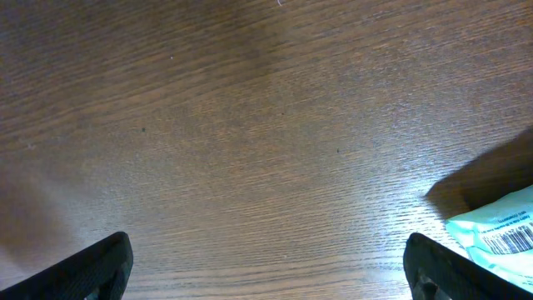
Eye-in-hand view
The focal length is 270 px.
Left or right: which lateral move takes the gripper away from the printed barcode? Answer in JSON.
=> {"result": "left"}
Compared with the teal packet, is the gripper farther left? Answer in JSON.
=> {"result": true}
